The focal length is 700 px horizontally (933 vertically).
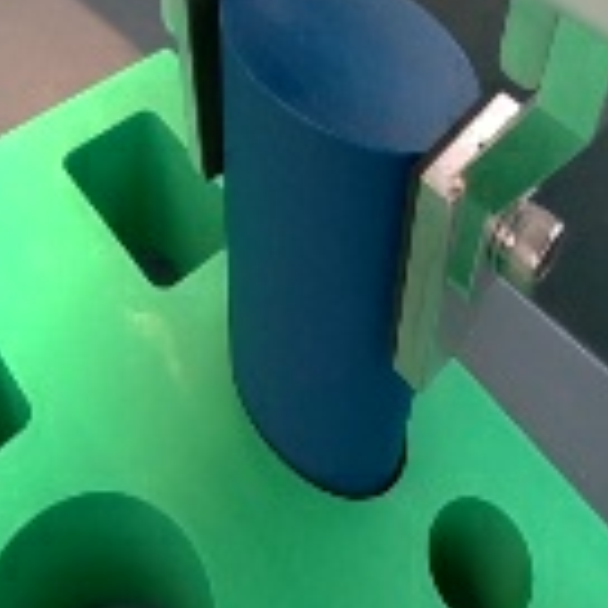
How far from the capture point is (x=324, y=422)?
6.47 inches

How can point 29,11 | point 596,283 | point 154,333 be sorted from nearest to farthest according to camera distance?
point 154,333, point 596,283, point 29,11

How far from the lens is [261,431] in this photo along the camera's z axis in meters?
0.176

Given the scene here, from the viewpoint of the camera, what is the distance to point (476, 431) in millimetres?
188

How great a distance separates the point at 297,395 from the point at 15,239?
3.66 inches

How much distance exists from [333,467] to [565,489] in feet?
0.208

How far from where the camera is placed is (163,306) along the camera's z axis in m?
0.194

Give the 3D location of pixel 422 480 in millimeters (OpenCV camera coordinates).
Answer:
(30, 34, 178)

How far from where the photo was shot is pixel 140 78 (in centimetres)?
24.1

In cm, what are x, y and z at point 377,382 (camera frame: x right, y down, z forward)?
(1.7, 1.3, 15.8)

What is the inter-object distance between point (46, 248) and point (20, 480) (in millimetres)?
57

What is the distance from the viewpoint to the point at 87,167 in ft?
0.743

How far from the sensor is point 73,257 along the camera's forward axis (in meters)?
0.198

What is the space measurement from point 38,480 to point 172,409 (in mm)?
35

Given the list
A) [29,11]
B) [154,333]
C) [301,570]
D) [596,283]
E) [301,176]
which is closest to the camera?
[301,176]

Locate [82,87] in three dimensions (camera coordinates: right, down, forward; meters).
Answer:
(-0.097, -0.071, 0.309)

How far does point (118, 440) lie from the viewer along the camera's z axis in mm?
171

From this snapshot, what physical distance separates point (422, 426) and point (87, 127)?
0.417ft

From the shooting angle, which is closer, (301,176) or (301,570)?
(301,176)

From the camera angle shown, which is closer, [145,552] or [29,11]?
[145,552]

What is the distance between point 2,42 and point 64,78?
0.112 ft

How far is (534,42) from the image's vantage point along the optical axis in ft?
0.347

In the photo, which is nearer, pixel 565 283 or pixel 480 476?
pixel 480 476
